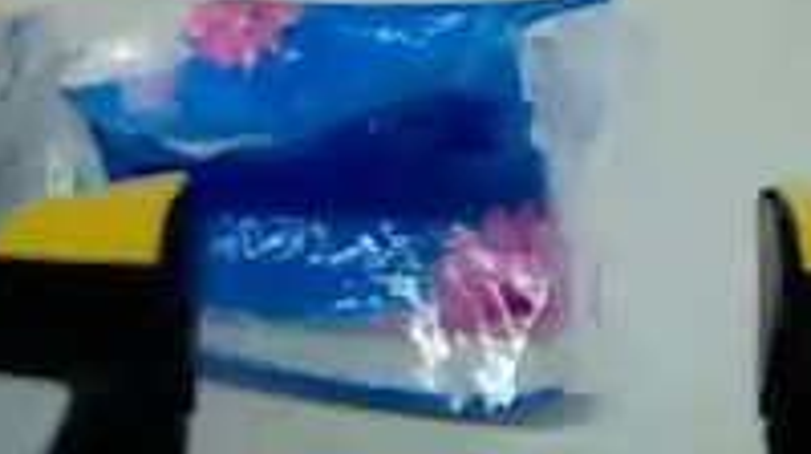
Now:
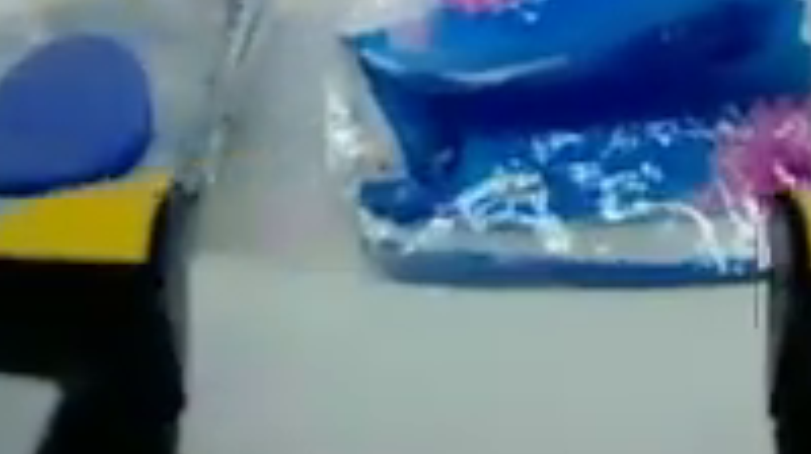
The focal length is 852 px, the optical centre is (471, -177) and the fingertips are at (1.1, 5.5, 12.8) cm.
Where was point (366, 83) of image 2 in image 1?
[93, 140]
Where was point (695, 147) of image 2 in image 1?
[420, 253]
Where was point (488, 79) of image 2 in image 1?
[202, 150]
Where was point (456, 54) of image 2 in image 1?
[188, 117]
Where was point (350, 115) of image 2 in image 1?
[74, 174]
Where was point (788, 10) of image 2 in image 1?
[513, 109]
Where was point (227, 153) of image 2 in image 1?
out of view
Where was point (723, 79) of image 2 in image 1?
[457, 174]
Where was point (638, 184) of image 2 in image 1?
[354, 288]
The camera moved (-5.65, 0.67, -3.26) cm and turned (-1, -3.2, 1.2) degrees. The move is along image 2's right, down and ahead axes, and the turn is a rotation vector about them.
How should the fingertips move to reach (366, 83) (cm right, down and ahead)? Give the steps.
Match in image 1: (93, 140)
Lens distortion: too large to triangulate
Depth by eye ~ 23.5 cm
Right of the camera ~ -3.0 cm
Down from the camera ~ 7.4 cm
From the fingertips = (right, down, depth) - fingertips = (-3.0, 7.4, 23.5) - (1.1, 5.5, 12.8) = (-4.1, 1.9, 10.7) cm
Between the fingers? no
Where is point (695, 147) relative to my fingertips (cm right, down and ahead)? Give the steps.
Match in image 1: (420, 253)
Lens distortion: too large to triangulate
Depth by eye ~ 20.0 cm
Right of the camera ~ 5.7 cm
Down from the camera ~ 8.2 cm
From the fingertips = (right, down, depth) - fingertips = (5.7, 8.2, 20.0) - (1.1, 5.5, 12.8) = (4.6, 2.7, 7.2) cm
Between the fingers? no
